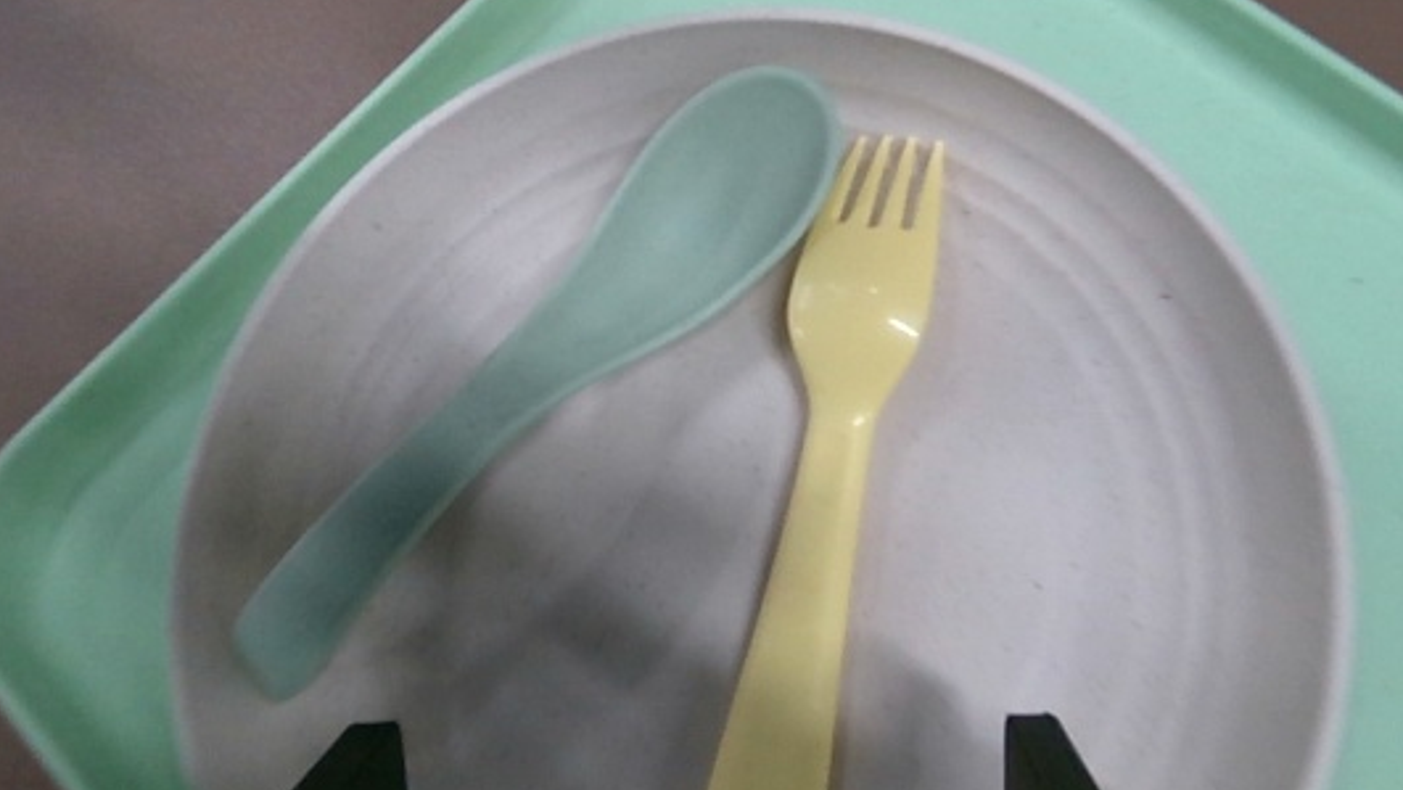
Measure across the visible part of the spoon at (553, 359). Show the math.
Actual span ≈ 14.6 cm
Opposite edges: (246, 667), (821, 92)
Span in the image = √((821 − 246)² + (667 − 92)²) = 813 px
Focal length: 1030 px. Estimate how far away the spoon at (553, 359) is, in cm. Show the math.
Depth = focal length × actual span / span in the image = 1030 × 14.6 / 813 = 18.5 cm
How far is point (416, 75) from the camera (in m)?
0.213
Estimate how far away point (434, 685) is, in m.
0.186
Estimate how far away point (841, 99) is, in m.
0.200
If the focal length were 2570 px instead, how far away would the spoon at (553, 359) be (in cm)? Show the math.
Depth = focal length × actual span / span in the image = 2570 × 14.6 / 813 = 46.2 cm
